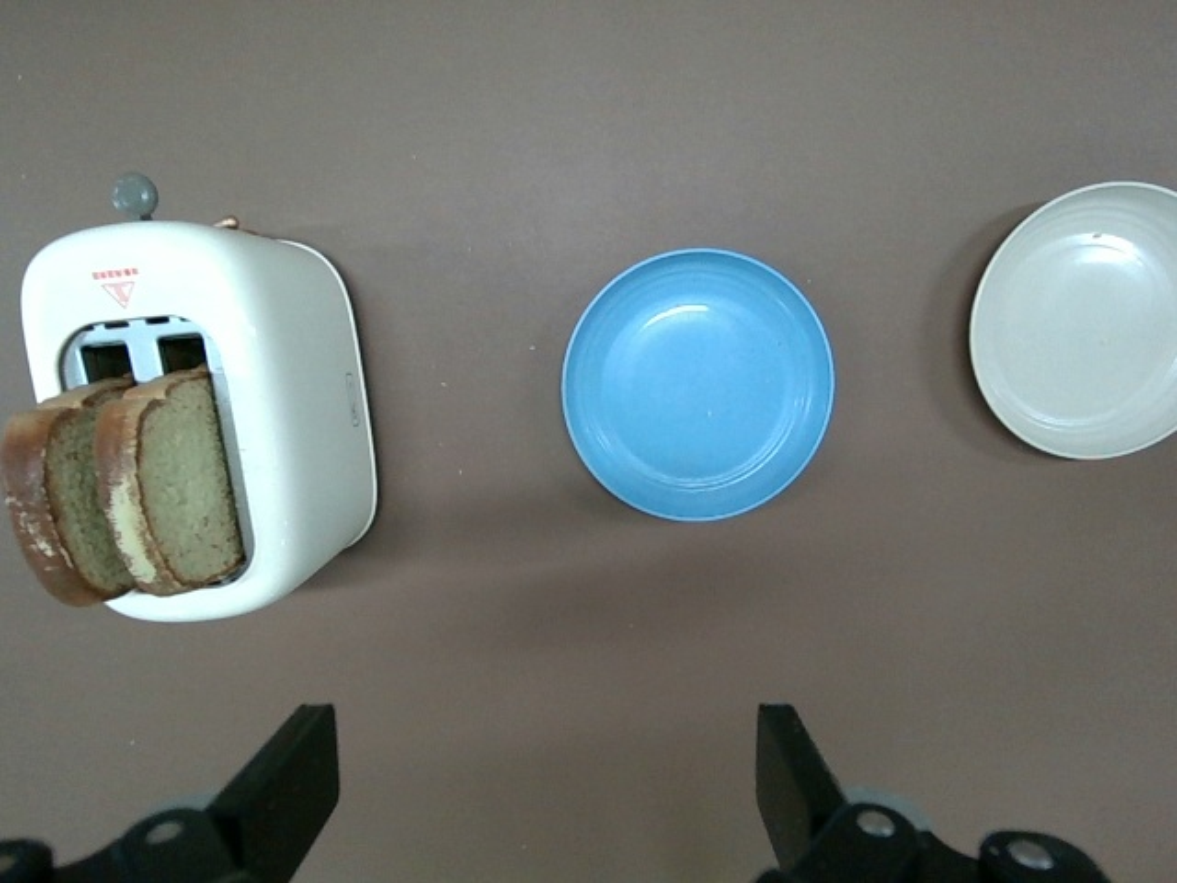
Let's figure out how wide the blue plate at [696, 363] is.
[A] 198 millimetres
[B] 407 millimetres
A

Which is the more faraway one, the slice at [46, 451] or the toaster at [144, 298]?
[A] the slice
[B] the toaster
B

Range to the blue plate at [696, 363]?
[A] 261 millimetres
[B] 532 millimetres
B

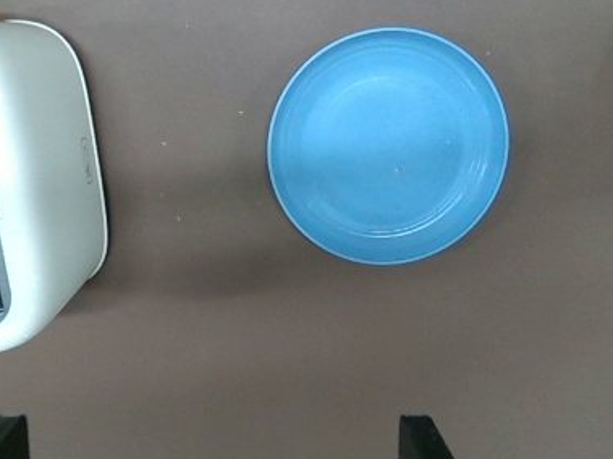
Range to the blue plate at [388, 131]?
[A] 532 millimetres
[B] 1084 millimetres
A

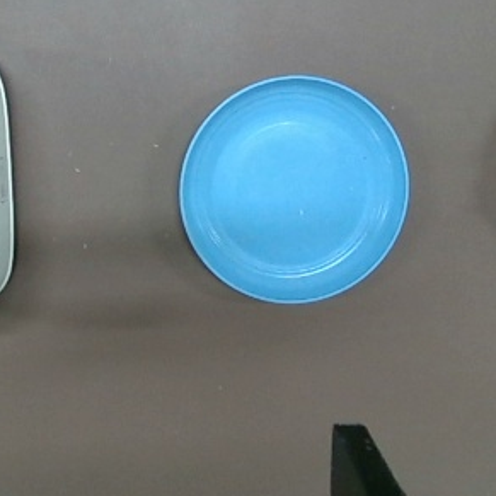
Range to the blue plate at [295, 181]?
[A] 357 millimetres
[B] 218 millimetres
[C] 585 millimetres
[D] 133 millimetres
C

